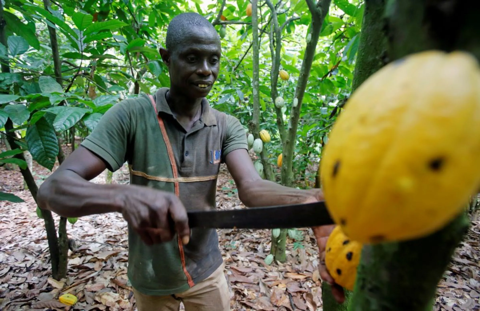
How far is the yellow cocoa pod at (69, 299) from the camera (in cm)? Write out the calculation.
Opposite edges: (60, 296), (76, 302)
True span ≈ 13.8 cm
Span in pixels = √((76 − 60)² + (302 − 296)²) = 17 px
Focal length ≈ 290 px
Distance = focal length × true span ÷ span in pixels = 290 × 13.8 ÷ 17 = 235.4 cm
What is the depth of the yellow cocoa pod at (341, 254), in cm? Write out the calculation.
Opposite edges: (338, 225), (352, 290)
True span ≈ 16.0 cm
Span in pixels = √((352 − 338)² + (290 − 225)²) = 66 px
Distance = focal length × true span ÷ span in pixels = 290 × 16.0 ÷ 66 = 70.3 cm
